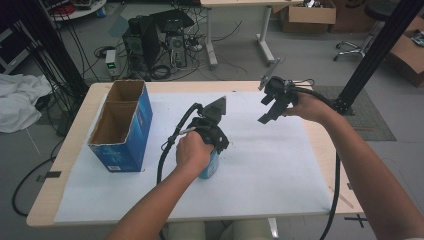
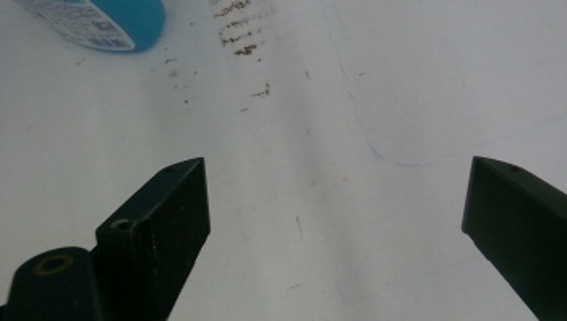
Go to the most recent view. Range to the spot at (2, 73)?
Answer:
0.261 m
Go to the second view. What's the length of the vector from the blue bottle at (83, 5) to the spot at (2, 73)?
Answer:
0.117 m
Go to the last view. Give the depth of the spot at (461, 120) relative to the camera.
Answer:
0.244 m
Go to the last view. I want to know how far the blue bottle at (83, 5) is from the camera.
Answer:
0.193 m
